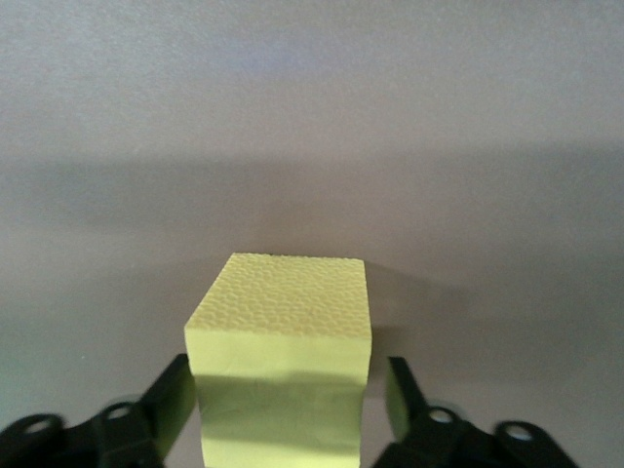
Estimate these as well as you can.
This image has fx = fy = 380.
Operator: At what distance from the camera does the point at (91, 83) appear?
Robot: The distance between the lens and the point at (91, 83) is 5.9 inches.
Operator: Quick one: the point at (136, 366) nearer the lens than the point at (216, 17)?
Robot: Nope
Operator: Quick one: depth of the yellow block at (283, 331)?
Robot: The range from the camera to the yellow block at (283, 331) is 4.7 inches.
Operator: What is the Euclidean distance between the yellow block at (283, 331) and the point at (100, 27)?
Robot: The yellow block at (283, 331) and the point at (100, 27) sit about 5.2 inches from each other.
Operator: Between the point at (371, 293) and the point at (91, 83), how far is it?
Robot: From the point at (91, 83) to the point at (371, 293) it is 5.8 inches.
